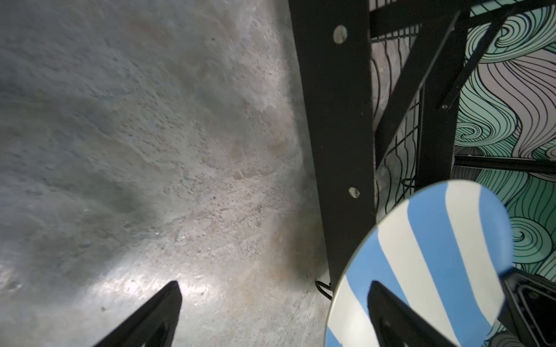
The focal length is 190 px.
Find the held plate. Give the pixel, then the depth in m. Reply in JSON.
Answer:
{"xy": [427, 264], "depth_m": 0.159}

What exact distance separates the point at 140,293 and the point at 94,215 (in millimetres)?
52

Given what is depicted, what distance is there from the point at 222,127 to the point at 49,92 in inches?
3.07

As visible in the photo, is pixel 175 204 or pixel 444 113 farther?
pixel 444 113

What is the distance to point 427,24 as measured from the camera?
0.09 m

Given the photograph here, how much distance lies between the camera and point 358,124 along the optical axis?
4.79 inches

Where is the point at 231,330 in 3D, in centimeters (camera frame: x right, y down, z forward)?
(-3.6, 12.3, 16.6)

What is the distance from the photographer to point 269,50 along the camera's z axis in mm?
146

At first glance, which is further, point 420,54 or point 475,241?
point 475,241

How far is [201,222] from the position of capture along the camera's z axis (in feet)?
0.44

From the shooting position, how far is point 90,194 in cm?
9.5

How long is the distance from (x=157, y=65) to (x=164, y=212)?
0.08m

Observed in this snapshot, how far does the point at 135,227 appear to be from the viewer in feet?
0.36

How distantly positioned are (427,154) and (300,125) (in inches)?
10.97

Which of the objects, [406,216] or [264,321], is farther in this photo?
[264,321]

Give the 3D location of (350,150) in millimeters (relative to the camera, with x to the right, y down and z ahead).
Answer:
(52, -16, 132)

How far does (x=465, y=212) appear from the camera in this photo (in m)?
0.16

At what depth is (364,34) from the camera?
3.96 inches
